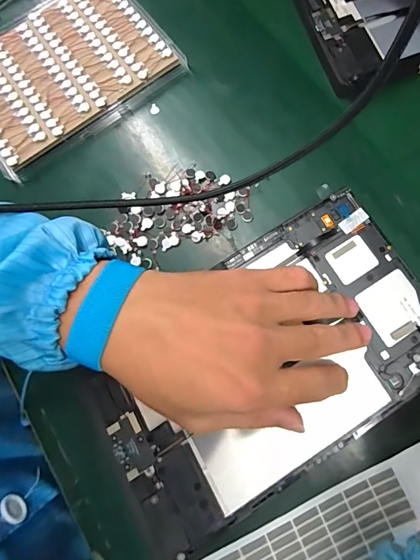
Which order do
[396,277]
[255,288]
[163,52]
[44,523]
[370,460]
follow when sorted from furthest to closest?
[163,52] → [44,523] → [370,460] → [396,277] → [255,288]

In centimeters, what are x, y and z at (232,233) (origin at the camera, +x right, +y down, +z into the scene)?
(2.3, -4.6, 34.5)

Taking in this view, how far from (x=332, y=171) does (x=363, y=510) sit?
27.3 cm

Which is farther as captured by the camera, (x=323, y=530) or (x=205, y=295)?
(x=323, y=530)

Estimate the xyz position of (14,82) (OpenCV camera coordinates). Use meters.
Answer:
(-0.200, -0.208, 0.396)

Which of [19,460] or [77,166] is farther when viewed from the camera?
[77,166]

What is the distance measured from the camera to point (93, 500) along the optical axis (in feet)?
1.09

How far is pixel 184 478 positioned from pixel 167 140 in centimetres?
29.1

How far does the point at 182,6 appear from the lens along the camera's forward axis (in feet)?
1.35

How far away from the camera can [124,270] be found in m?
0.21

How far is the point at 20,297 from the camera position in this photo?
20.3 cm

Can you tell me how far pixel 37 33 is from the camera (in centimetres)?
40.0

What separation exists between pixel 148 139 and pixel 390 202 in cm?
24.8

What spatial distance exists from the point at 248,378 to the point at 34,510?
0.22m

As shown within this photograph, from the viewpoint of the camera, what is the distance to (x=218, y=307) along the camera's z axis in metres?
0.20

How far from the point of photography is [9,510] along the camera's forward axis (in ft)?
0.98

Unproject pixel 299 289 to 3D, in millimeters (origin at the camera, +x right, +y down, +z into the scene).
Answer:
(56, 4, 224)

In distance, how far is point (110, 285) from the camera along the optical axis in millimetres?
207

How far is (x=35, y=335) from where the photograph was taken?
208mm

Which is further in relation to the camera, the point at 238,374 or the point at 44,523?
the point at 44,523

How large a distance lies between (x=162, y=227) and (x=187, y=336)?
7.37 inches

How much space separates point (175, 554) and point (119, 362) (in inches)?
5.62

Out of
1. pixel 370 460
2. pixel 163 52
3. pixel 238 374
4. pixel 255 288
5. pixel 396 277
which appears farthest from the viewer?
pixel 163 52
